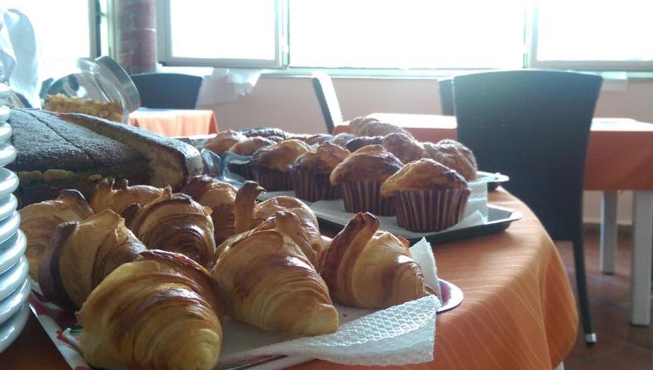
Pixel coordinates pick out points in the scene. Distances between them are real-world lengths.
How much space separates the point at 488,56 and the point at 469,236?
3.92 metres

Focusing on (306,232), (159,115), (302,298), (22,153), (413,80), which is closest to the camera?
(302,298)

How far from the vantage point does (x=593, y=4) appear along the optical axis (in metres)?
4.00

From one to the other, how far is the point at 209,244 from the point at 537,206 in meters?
1.94

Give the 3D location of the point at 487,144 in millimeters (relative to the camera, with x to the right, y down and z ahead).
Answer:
(569, -142, 2202)

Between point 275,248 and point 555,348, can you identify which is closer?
point 275,248

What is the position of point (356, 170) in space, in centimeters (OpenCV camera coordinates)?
(4, -2, 81)

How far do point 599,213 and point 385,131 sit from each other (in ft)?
10.9

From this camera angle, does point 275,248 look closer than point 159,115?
Yes

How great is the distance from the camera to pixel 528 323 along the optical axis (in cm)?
52

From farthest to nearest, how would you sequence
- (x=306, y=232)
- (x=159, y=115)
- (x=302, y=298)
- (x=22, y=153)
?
(x=159, y=115) > (x=22, y=153) > (x=306, y=232) > (x=302, y=298)

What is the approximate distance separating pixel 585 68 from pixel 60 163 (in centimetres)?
391

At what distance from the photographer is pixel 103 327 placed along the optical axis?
337mm

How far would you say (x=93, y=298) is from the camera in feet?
1.14

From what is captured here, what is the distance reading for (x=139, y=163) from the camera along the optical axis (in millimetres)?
720

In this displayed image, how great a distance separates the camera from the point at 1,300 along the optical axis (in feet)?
1.17

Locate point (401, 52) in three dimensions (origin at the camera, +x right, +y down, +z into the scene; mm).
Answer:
(548, -960, 4554)

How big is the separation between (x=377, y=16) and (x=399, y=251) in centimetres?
433

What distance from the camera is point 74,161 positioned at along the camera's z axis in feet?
2.12

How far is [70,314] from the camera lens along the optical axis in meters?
0.43

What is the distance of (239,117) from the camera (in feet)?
15.7

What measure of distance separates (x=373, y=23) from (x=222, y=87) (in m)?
1.20
